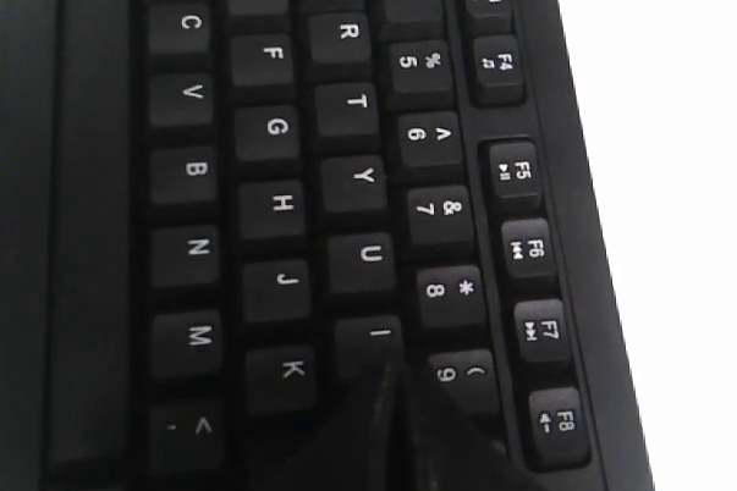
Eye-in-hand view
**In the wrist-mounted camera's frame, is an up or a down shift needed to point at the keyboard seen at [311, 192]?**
Up

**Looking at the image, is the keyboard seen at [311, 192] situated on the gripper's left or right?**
Left

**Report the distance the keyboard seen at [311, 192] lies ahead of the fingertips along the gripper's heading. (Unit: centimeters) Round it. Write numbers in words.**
Four centimetres

